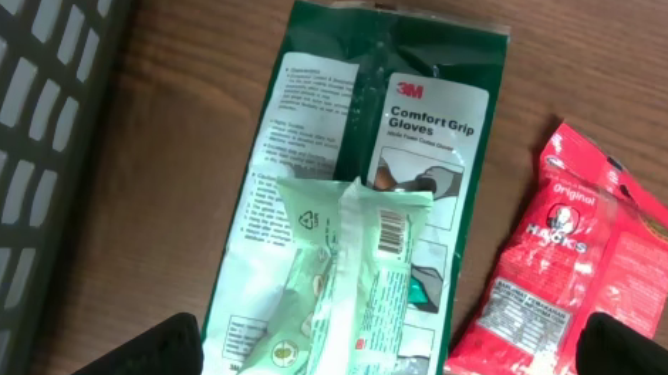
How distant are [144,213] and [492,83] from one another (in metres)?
0.219

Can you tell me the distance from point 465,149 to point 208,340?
0.584 ft

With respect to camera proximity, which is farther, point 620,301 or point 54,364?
point 54,364

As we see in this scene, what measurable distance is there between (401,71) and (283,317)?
154mm

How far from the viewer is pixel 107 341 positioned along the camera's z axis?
0.881 ft

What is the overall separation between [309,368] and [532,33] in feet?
0.847

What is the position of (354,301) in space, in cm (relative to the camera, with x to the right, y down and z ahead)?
(1.0, 5.5, 22.3)

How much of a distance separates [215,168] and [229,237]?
0.044m

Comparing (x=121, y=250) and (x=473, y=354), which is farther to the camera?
(x=121, y=250)

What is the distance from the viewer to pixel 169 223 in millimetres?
279

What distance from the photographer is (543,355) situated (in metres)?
0.241

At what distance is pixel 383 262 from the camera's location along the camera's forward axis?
9.16 inches

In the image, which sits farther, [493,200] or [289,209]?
[493,200]

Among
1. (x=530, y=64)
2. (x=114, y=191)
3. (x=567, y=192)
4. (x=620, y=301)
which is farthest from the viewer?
(x=530, y=64)

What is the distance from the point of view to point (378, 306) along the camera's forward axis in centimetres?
23.0

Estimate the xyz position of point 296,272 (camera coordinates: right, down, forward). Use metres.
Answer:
(-0.020, 0.047, 0.260)

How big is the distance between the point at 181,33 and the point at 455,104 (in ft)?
0.579

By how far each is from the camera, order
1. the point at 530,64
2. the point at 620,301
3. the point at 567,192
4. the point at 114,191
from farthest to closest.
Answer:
1. the point at 530,64
2. the point at 114,191
3. the point at 567,192
4. the point at 620,301

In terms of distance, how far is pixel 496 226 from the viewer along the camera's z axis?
0.929 feet

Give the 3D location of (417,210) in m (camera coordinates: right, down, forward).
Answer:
(0.046, 0.013, 0.251)

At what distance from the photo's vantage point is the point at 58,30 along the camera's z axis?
217mm

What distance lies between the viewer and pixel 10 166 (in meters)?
0.207

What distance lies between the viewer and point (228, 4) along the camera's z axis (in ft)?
0.993
